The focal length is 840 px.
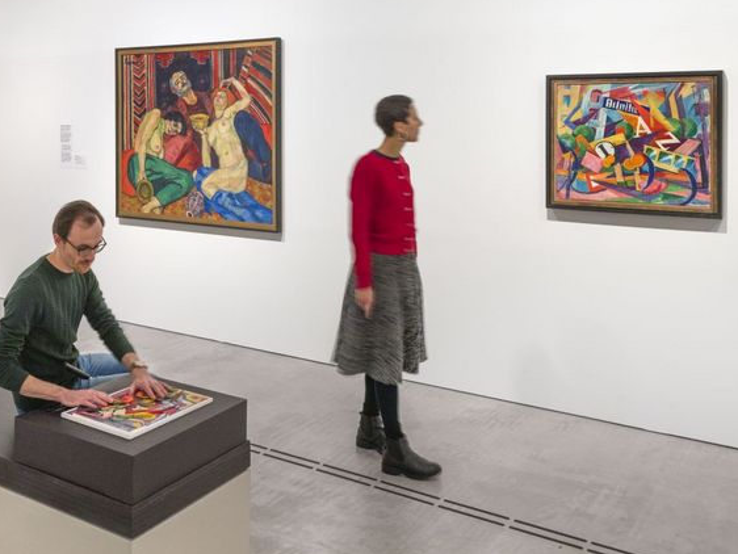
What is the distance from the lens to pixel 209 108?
5.67 meters

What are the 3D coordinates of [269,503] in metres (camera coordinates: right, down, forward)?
(-0.40, 0.92, 3.41)

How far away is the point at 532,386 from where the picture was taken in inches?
183

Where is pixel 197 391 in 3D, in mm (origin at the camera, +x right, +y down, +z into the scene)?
(-574, 385, 2816)

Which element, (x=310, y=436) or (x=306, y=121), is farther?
(x=306, y=121)

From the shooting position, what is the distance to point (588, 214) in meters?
4.36

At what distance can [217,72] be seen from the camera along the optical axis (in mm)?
5603

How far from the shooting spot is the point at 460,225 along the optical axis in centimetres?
479

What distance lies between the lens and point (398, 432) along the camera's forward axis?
366 centimetres

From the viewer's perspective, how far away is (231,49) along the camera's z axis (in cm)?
551

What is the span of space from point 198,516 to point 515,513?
54.1 inches

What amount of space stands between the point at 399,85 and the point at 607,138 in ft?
4.27

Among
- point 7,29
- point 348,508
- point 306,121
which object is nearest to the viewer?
point 348,508

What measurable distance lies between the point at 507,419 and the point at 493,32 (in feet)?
6.80

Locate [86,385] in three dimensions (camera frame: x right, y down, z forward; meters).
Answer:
(-0.99, 0.38, 2.92)

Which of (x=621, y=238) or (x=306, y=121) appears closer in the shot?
(x=621, y=238)

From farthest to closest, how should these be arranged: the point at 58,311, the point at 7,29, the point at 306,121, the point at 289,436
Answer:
1. the point at 7,29
2. the point at 306,121
3. the point at 289,436
4. the point at 58,311

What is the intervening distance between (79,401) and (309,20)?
3.34 meters

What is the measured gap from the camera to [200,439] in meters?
2.53

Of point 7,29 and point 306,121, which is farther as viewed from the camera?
point 7,29

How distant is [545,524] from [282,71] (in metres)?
3.33

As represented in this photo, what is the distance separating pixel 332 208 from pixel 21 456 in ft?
10.1

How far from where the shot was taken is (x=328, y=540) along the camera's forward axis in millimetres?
3114
